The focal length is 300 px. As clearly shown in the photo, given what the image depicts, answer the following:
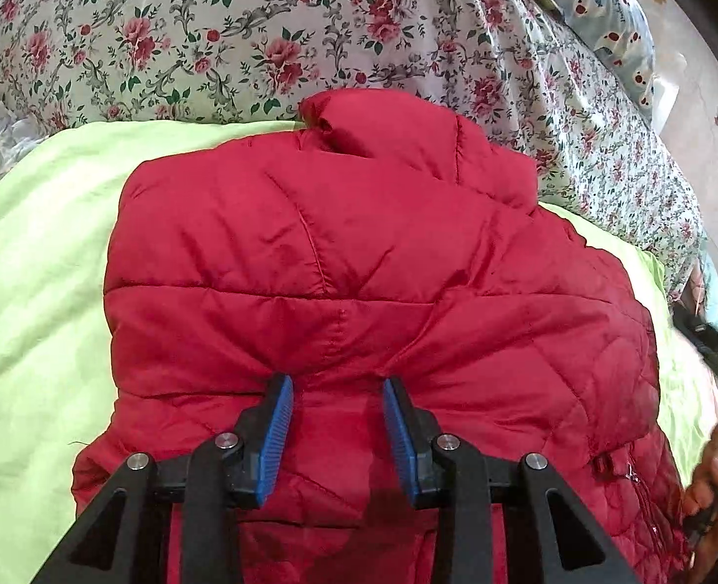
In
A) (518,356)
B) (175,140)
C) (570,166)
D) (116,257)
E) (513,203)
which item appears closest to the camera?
(116,257)

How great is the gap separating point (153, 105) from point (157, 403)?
0.926 ft

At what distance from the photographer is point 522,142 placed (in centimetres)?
32.2

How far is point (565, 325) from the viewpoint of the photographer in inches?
5.23

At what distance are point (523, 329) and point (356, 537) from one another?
0.375ft

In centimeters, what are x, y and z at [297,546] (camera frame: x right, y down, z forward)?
(-2.1, 9.2, 8.0)

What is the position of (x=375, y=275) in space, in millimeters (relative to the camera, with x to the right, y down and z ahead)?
(6, -6, 117)

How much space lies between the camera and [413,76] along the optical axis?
0.816 feet

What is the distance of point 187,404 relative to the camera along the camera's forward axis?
99 mm

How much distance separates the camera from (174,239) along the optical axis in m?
0.105

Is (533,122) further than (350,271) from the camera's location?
Yes

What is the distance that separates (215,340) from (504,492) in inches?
4.29

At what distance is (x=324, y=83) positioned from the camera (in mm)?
243

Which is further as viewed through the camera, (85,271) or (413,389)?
(85,271)

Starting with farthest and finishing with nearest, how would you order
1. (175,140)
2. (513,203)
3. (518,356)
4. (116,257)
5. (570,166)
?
(570,166) > (513,203) > (175,140) > (518,356) > (116,257)

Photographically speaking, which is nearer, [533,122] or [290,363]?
[290,363]

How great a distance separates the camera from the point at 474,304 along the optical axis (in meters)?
0.125

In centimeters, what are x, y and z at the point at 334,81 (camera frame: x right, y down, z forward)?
(-1.9, -20.4, 24.3)

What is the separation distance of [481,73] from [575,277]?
0.251 m

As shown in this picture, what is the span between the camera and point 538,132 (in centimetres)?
30.9

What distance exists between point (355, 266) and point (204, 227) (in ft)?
0.205

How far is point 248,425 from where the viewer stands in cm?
7.8

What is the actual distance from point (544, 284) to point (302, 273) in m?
0.119
